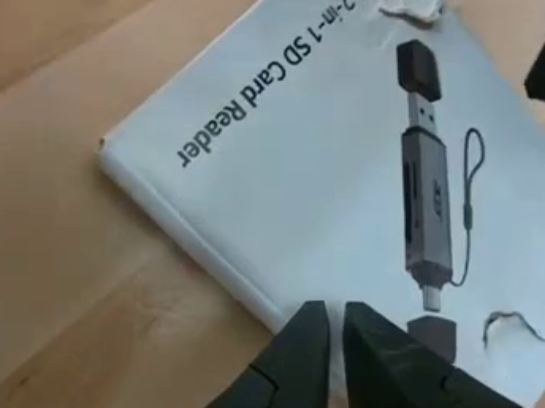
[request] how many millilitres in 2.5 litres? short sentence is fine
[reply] There are 2500 millilitres in 2.5 litres.
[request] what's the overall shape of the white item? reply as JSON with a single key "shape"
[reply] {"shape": "flat rectangular"}
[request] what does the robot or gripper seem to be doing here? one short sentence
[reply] It looks like the gripper is reaching in to pick up the packaged SD card reader.
[request] Give me the depth of the white card-reader packet at column 363, row 184. No need to be exact.
[reply] Maybe 13 centimeters.
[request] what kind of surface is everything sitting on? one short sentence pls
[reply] It's a light brown wooden surface.
[request] camera to pixel column 525, row 342 longer than camera to pixel column 67, row 397? (Y/N)
[reply] Y
